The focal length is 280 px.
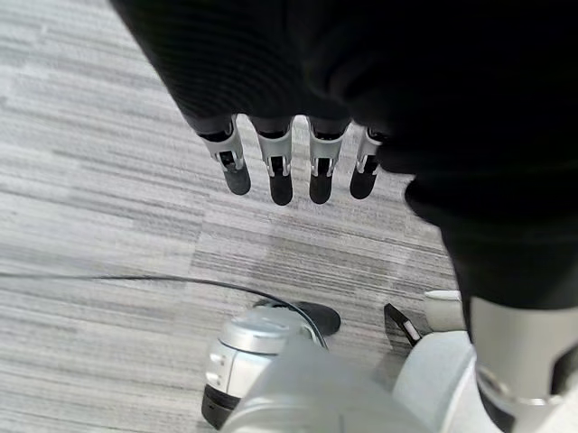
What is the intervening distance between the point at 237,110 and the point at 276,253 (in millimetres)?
490

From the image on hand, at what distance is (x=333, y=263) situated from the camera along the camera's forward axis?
581 mm

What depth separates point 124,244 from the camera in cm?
53.2

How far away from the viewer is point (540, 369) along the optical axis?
0.08 meters

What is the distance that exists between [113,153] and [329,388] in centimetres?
59.8

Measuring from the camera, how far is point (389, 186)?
0.63m

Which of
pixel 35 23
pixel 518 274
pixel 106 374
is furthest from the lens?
pixel 35 23

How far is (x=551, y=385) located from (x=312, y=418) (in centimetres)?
9.8

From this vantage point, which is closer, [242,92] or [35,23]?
[242,92]

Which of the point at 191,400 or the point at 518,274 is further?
the point at 191,400

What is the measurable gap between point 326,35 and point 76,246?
2.039 feet

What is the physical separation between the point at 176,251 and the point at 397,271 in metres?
0.45

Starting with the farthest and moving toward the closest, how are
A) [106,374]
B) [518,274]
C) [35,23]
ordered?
1. [35,23]
2. [106,374]
3. [518,274]

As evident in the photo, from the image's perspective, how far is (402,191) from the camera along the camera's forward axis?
628 millimetres

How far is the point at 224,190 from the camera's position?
1.894 ft

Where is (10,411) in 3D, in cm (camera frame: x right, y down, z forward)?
(-48.1, 30.3, 46.6)

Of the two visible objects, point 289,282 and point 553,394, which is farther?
point 289,282

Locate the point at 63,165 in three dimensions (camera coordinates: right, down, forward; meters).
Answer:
(-0.441, -0.128, 0.540)

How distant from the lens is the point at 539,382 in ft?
0.26

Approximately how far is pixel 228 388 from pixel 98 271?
417mm

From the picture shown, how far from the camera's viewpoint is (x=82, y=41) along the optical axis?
1.936ft

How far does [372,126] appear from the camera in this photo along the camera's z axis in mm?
65

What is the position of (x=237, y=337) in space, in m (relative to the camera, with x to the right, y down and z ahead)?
(-0.050, 0.091, 0.244)
